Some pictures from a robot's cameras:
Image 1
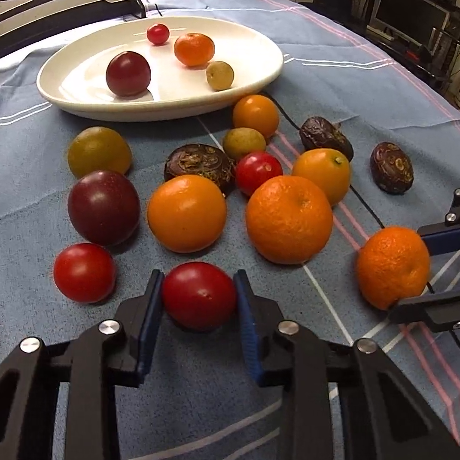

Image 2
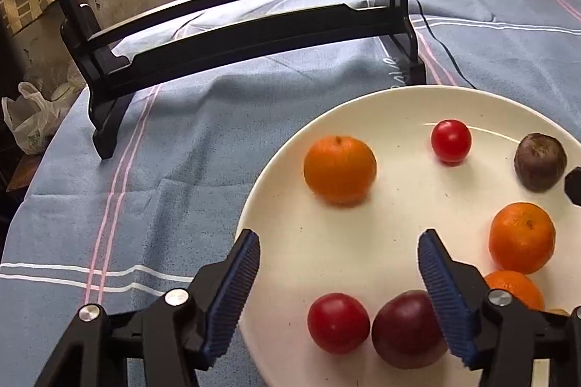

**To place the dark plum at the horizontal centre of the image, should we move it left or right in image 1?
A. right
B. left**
A.

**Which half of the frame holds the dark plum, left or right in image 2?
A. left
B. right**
B.

